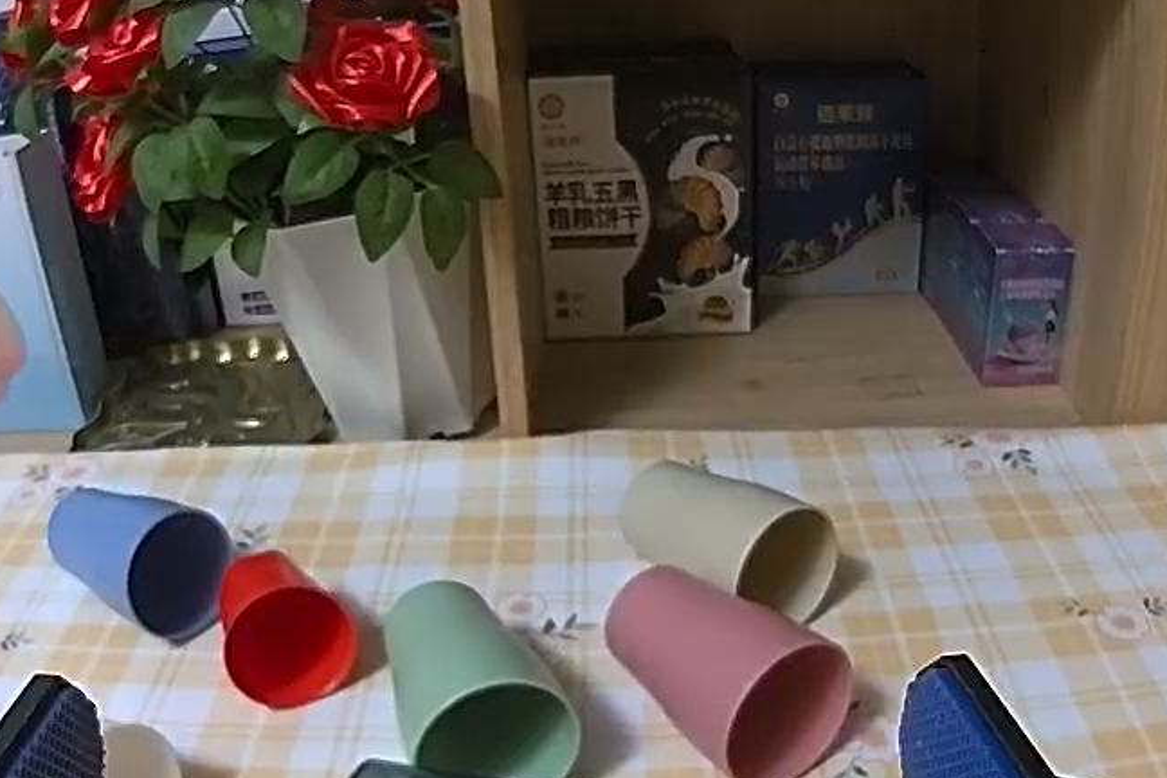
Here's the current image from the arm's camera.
Query: Any idea how wide the pink cup at (735, 701) is?
A. 90 millimetres
B. 61 millimetres
Result: B.
Query: How far from the camera would you say the beige cup at (744, 539) is?
A. 507 millimetres
B. 263 millimetres
Result: A.
Query: Say how far the beige cup at (744, 539) is from the pink cup at (735, 701).
A. 62 millimetres
B. 185 millimetres
C. 107 millimetres
Result: C.
Query: What's the depth to the rose pot at (395, 344)?
A. 726 millimetres
B. 407 millimetres
Result: A.
